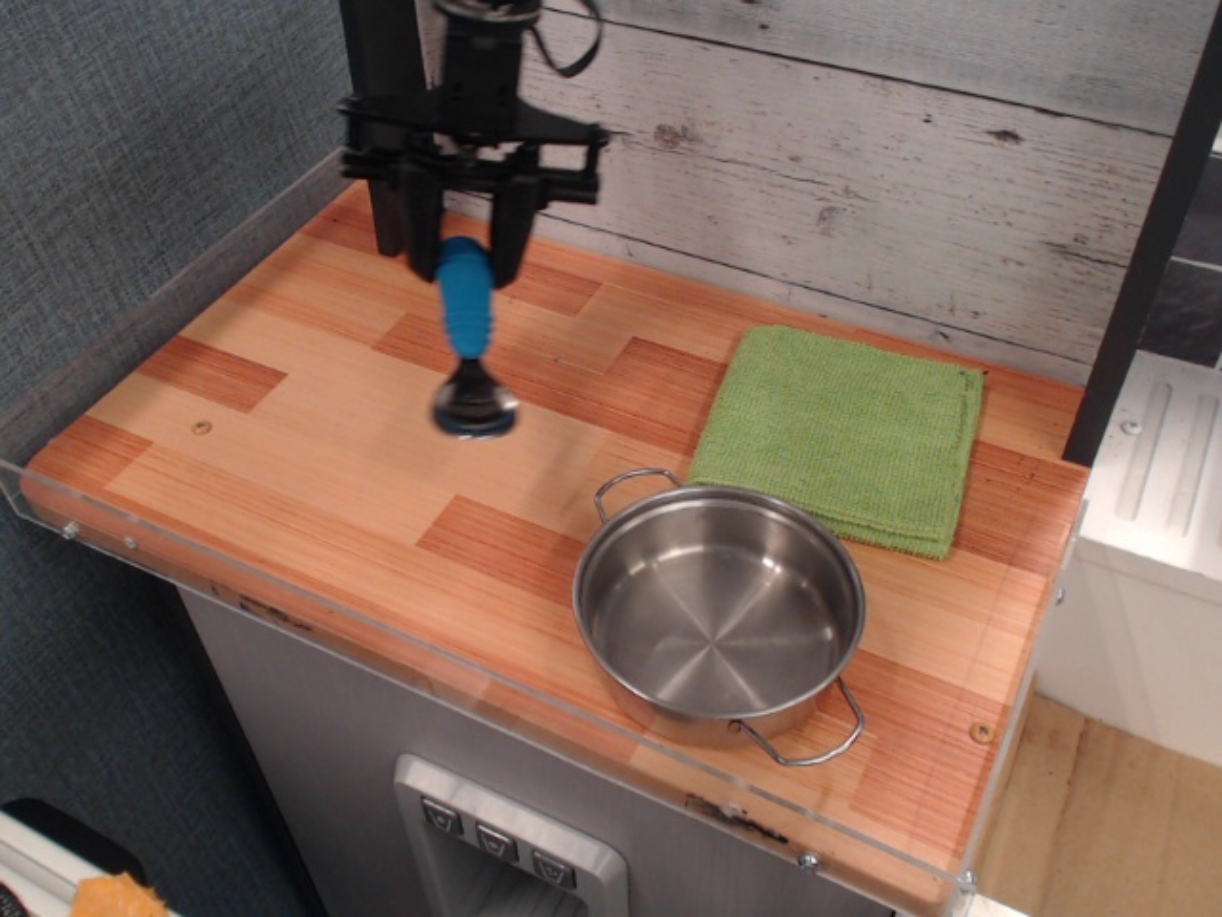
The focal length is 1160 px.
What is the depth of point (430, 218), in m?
0.45
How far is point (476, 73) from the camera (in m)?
0.42
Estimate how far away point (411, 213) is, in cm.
44.9
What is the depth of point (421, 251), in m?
0.46
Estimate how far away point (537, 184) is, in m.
0.45
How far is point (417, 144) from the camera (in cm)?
44.3
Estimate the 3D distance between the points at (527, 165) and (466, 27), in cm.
5.8
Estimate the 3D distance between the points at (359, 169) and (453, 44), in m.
0.06
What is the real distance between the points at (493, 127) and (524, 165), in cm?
2.1
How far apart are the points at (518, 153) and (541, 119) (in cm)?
1.7
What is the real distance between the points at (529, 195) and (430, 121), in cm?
4.6
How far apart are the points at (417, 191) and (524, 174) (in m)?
0.04
